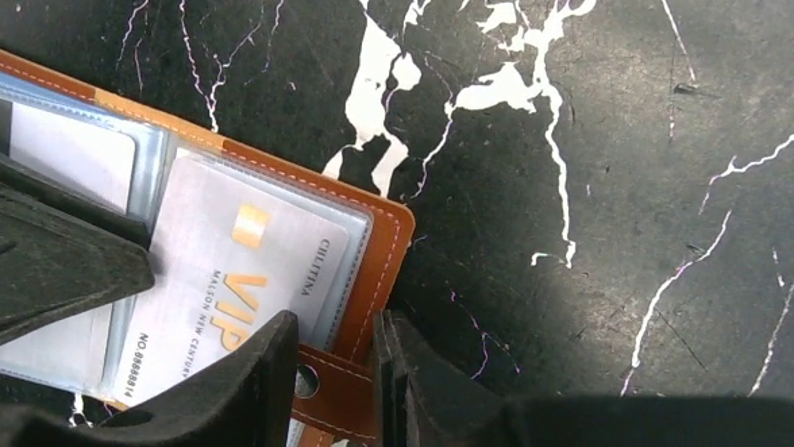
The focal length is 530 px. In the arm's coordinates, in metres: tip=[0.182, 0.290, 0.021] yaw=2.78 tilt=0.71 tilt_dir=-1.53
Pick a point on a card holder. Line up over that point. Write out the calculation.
Card holder: pixel (339, 409)
Going straight down, the gripper lands at: (335, 318)
Offset right in the picture ≈ 0.000 m
Offset up in the picture ≈ -0.029 m
Picture right, in the arm's axes = (cos(yaw), sin(yaw)) = (cos(2.78), sin(2.78)) = (-0.935, 0.354)
Picture up, in the arm's axes = (-sin(yaw), cos(yaw)) = (-0.354, -0.935)
Move = offset right · picture right + offset up · picture up = 0.000 · (-0.935, 0.354) + (-0.029) · (-0.354, -0.935) = (0.010, 0.027) m
Target = tip + move = (0.182, 0.290) + (0.010, 0.027) = (0.192, 0.317) m
Distance to move = √(0.010² + 0.027²) = 0.029 m
Lined up before moving (within 0.02 m)? 0.029 ≥ 0.02, so no
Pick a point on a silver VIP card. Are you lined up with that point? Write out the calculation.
Silver VIP card: pixel (241, 255)
Going straight down, the gripper lands at: (335, 318)
Offset right in the picture ≈ -0.028 m
Offset up in the picture ≈ 0.017 m
Picture right, in the arm's axes = (cos(yaw), sin(yaw)) = (cos(2.78), sin(2.78)) = (-0.935, 0.354)
Picture up, in the arm's axes = (-sin(yaw), cos(yaw)) = (-0.354, -0.935)
Move = offset right · picture right + offset up · picture up = -0.028 · (-0.935, 0.354) + 0.017 · (-0.354, -0.935) = (0.020, -0.026) m
Target = tip + move = (0.182, 0.290) + (0.020, -0.026) = (0.202, 0.264) m
Distance to move = √(0.020² + (-0.026)²) = 0.033 m
Lined up (within 0.02 m)? 0.033 ≥ 0.02, so no
